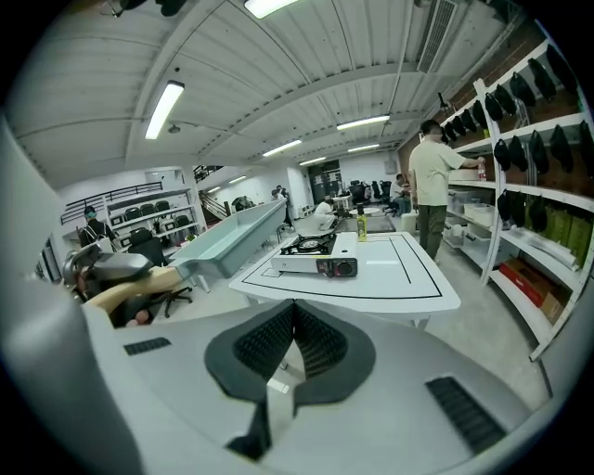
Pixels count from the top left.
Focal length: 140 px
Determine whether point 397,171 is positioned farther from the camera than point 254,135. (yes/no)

Yes.

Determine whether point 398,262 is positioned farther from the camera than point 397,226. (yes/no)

No.

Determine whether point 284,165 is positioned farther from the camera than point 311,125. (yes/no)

Yes.

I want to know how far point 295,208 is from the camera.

17.9 ft.

